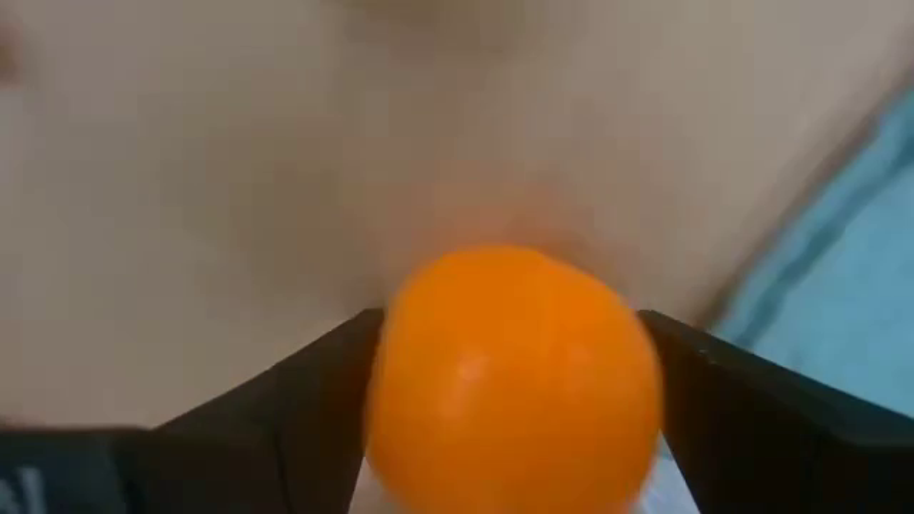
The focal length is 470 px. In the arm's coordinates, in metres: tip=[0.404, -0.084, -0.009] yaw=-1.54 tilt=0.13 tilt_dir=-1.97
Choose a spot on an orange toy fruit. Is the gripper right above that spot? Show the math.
Orange toy fruit: pixel (511, 429)
Spot straight below the gripper: (500, 332)
Gap right in the picture ≈ -0.006 m (as if seen from straight overhead; perspective puts the point's pixel right of the landing spot)
Gap up in the picture ≈ 0.004 m
Picture right, in the arm's axes = (cos(yaw), sin(yaw)) = (cos(-1.54), sin(-1.54)) = (0.031, -1.000)
Picture up, in the arm's axes = (-sin(yaw), cos(yaw)) = (1.000, 0.031)
Move = gap right * picture right + gap up * picture up = -0.006 * (0.031, -1.000) + 0.004 * (1.000, 0.031) = (0.004, 0.006) m
Target = tip + move = (0.404, -0.084) + (0.004, 0.006) = (0.408, -0.078) m
Length of the move = sqrt(0.004^2 + 0.006^2) = 0.007 m
Lined up (within 0.02 m)? 0.007 < 0.02, so yes
